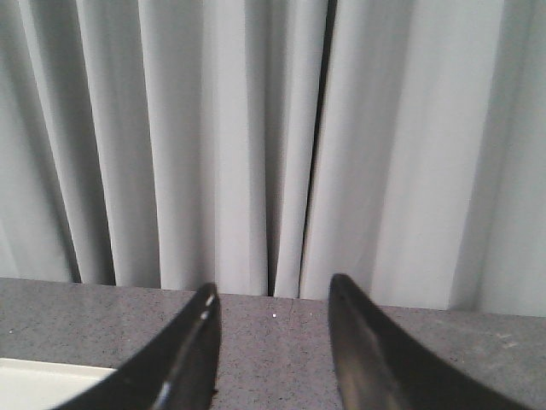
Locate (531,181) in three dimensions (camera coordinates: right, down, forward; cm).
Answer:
(38.2, -2.0, 62.0)

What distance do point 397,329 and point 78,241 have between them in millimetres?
735

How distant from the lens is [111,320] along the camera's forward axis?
642 millimetres

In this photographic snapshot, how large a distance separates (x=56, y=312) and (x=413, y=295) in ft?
1.867

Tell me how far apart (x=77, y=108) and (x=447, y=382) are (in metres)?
0.710

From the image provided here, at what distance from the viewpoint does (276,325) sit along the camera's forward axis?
0.629m

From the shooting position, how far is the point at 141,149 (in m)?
0.681

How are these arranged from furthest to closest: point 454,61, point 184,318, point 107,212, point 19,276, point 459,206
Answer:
point 19,276 > point 107,212 > point 459,206 > point 454,61 > point 184,318

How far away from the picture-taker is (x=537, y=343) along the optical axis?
59.0cm

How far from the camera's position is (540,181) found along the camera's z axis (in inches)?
24.18

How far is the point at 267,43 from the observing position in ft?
1.937

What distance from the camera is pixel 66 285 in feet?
2.416

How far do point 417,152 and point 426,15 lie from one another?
185mm

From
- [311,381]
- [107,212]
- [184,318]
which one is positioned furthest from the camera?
[107,212]

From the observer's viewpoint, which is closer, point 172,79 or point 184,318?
point 184,318

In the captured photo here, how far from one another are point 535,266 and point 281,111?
17.97 inches

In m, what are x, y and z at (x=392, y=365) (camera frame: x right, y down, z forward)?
(0.020, 0.028, 0.071)

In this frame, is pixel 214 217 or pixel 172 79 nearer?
pixel 172 79

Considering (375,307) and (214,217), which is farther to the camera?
(214,217)

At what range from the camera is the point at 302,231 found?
2.179 ft

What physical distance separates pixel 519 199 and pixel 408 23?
0.309 meters

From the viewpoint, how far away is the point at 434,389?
0.207ft

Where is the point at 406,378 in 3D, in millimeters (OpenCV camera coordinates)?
(21, 29, 66)
